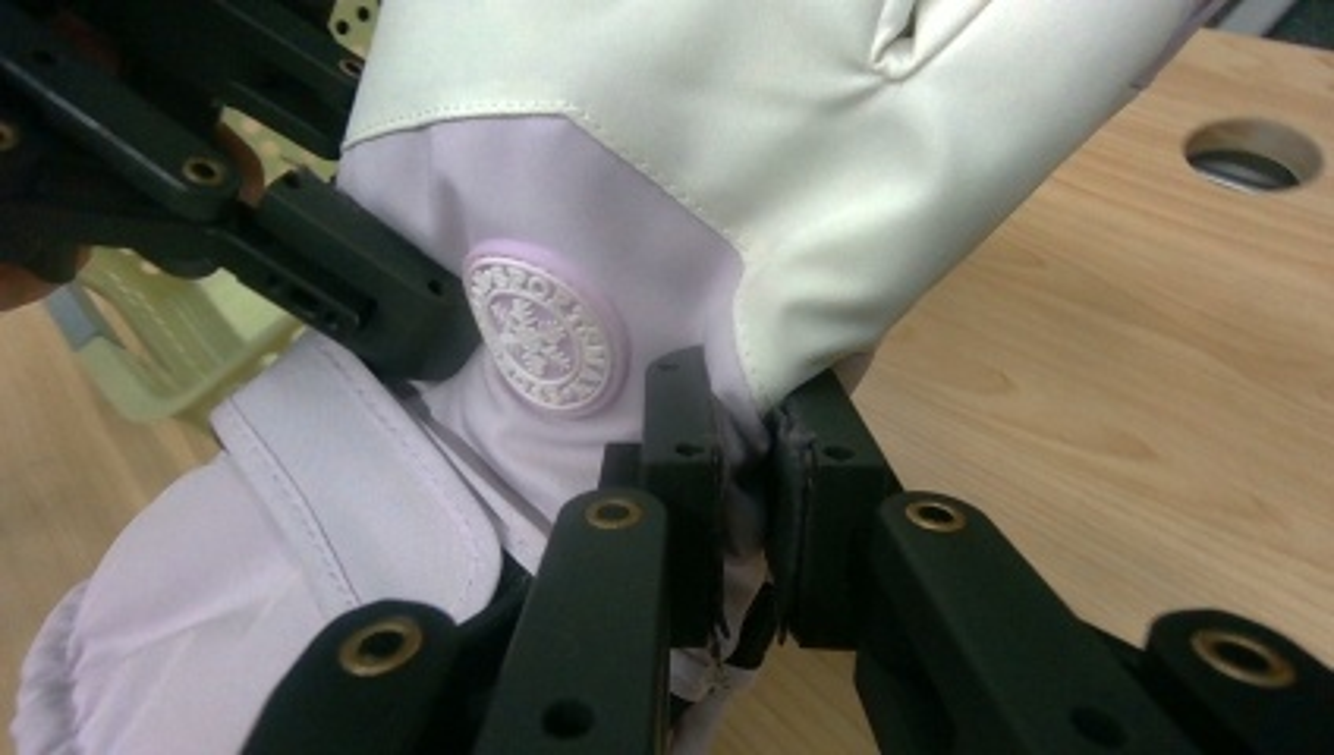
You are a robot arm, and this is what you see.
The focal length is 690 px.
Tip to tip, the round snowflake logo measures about 29 mm.
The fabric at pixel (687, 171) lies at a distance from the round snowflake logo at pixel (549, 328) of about 29 mm.
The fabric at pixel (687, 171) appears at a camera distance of 88 mm.
